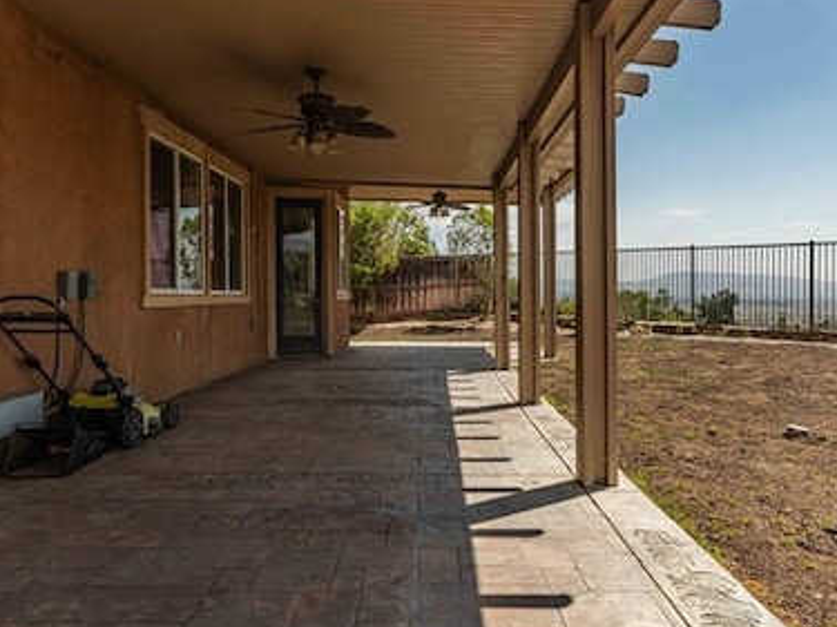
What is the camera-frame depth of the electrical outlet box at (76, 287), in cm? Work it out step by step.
Opposite edges: (54, 285), (97, 285)
Actual size across the line of sight ≈ 28.5 cm
Apparent size = 97 - 54 = 43 px
Focal length ≈ 660 px
Depth = focal length × actual size / apparent size = 660 × 28.5 / 43 = 437.4 cm
